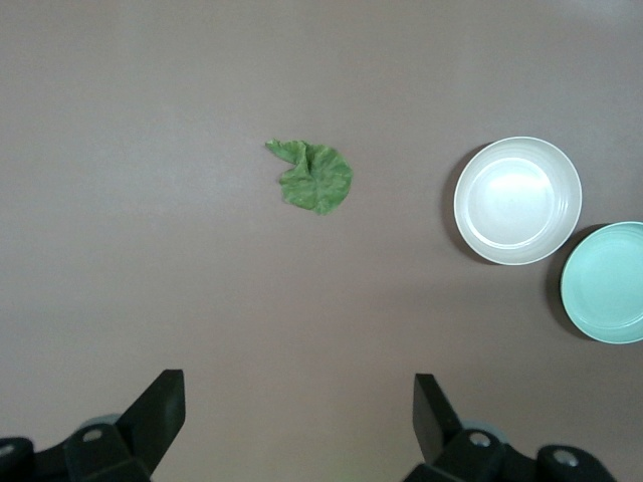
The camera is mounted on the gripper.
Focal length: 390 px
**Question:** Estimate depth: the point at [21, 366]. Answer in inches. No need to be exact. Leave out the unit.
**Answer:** 26

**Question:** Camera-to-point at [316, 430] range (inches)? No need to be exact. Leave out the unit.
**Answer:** 26

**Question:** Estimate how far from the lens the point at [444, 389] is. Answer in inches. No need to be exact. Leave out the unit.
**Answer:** 26

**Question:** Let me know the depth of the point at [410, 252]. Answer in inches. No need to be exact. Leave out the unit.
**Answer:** 25

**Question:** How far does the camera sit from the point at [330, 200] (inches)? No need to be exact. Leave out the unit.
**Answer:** 24

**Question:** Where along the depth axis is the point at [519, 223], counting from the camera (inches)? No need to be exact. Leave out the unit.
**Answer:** 24

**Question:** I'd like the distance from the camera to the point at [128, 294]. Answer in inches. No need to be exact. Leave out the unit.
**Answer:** 25

